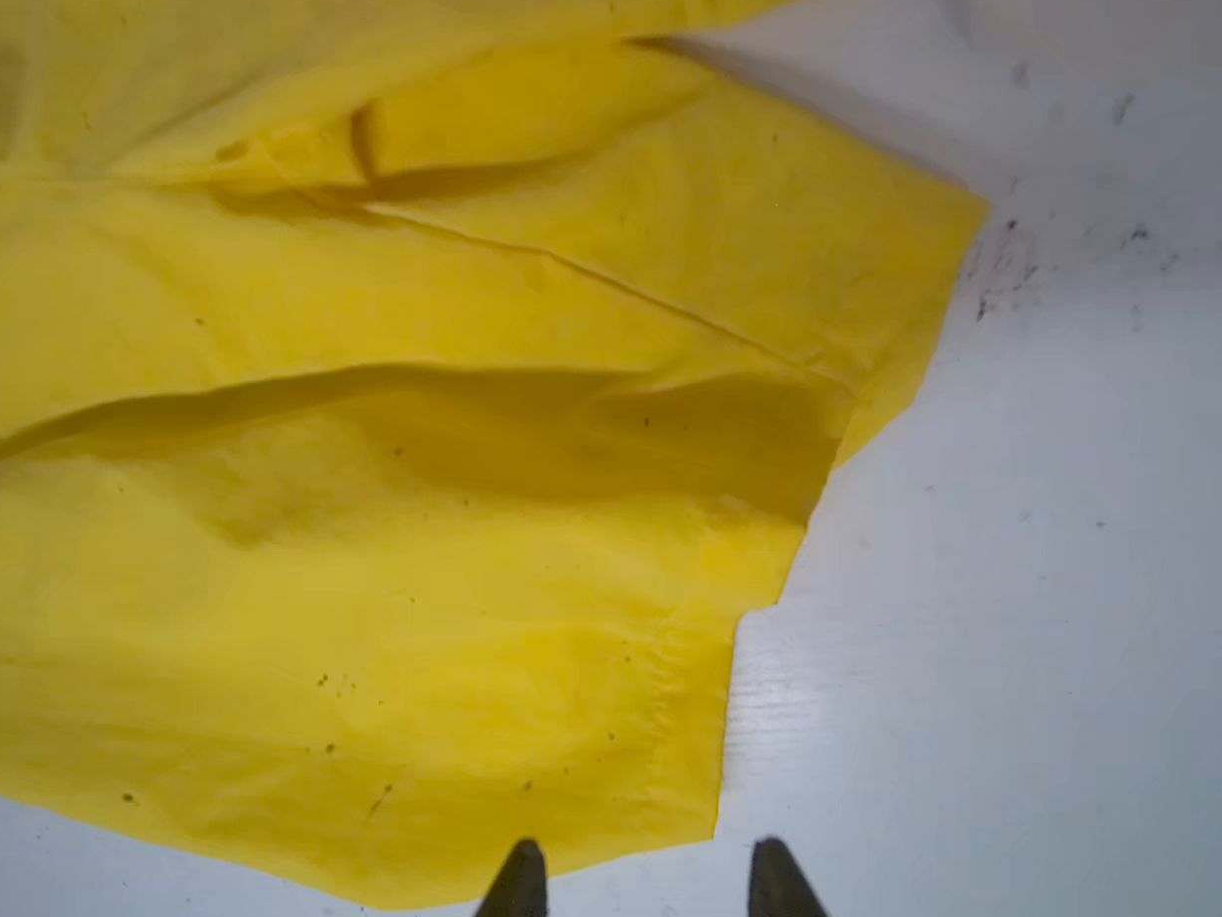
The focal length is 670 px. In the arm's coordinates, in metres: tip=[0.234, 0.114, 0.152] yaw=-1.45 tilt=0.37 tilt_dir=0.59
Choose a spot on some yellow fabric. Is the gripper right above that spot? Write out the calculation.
Yellow fabric: at (311, 341)
Spot straight below the gripper: (707, 603)
Offset right in the image ~ -0.132 m
Offset up in the image ~ 0.078 m
Image right, in the arm's axes = (cos(yaw), sin(yaw)) = (cos(-1.45), sin(-1.45)) = (0.121, -0.993)
Image up, in the arm's axes = (-sin(yaw), cos(yaw)) = (0.993, 0.121)
Move = offset right * image right + offset up * image up = -0.132 * (0.121, -0.993) + 0.078 * (0.993, 0.121) = (0.061, 0.141) m
Target = tip + move = (0.234, 0.114) + (0.061, 0.141) = (0.295, 0.255) m
Length of the move = sqrt(0.061**2 + 0.141**2) = 0.154 m
Lined up (within 0.02 m)? 0.154 >= 0.02, so no
